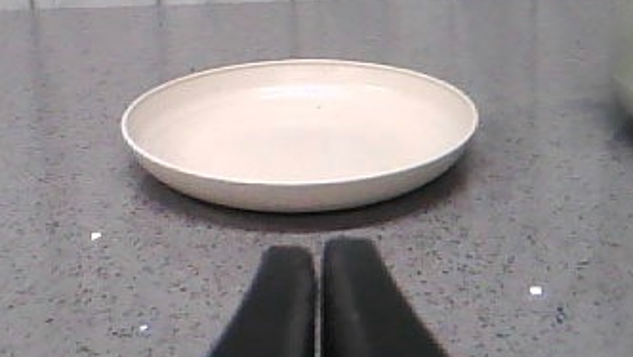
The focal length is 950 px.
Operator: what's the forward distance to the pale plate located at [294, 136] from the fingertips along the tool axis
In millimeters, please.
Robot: Along the tool axis, the pale plate located at [294, 136] sits beyond the tool tip by 398 mm.
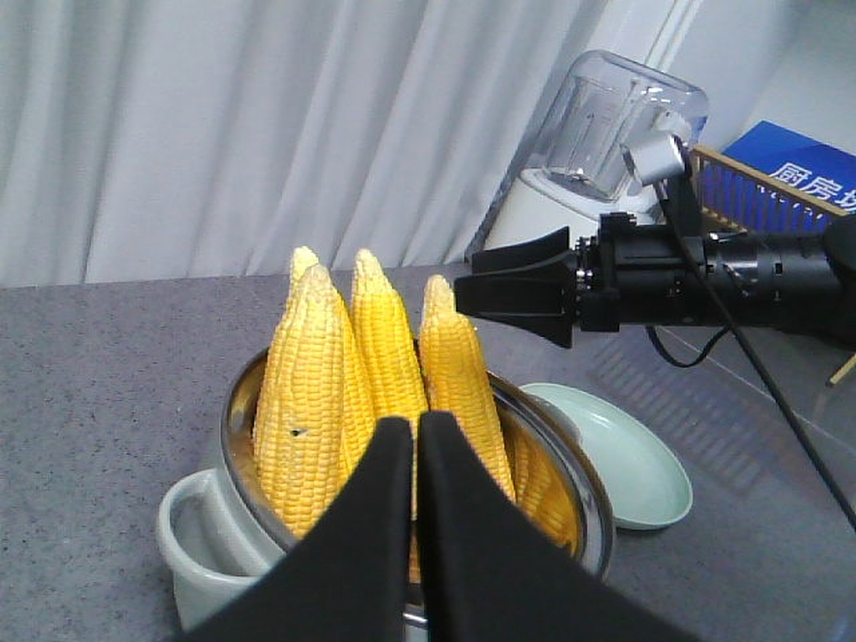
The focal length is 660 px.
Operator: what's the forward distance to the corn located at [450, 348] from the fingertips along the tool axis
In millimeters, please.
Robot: Along the tool axis, the corn located at [450, 348] sits beyond the tool tip by 292 mm.
